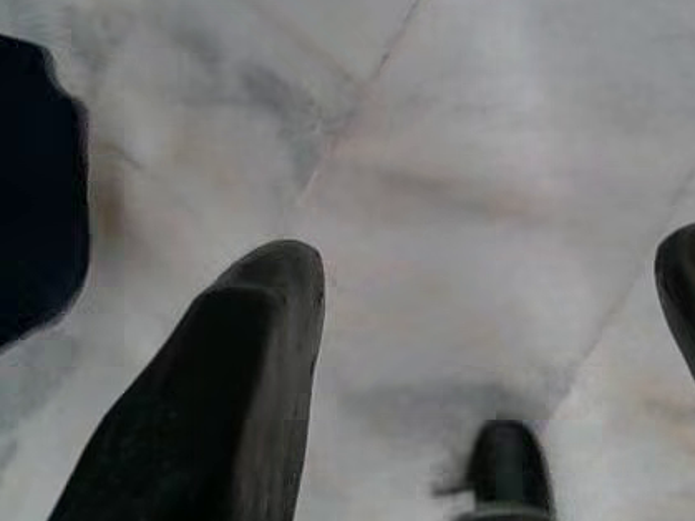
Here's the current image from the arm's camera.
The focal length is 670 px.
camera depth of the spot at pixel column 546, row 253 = 63.0 cm
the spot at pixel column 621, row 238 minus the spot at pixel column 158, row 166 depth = -11.4 cm
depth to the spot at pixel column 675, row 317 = 9.5 cm
